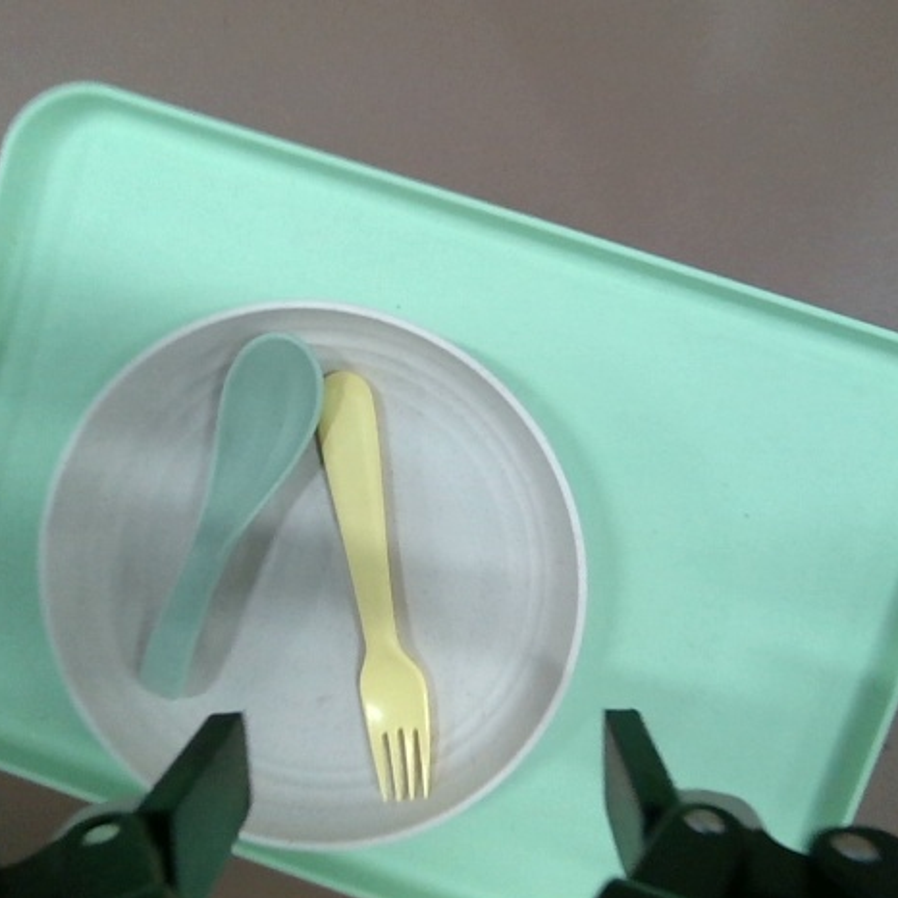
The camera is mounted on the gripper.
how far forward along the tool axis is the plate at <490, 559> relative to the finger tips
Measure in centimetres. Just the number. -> 12.1
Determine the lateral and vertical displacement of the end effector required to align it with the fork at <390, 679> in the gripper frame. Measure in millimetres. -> left: 20, down: 34
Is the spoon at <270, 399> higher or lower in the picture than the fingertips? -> Higher.
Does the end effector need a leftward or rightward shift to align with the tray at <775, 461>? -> right
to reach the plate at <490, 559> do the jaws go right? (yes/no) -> Yes.
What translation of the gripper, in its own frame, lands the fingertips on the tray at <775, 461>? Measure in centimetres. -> right: 12.3, up: 4.8, forward: 11.7
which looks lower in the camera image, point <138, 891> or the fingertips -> Point <138, 891>.
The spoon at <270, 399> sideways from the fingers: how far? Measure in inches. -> left: 2.4
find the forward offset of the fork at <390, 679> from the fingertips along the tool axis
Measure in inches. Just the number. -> 4.5
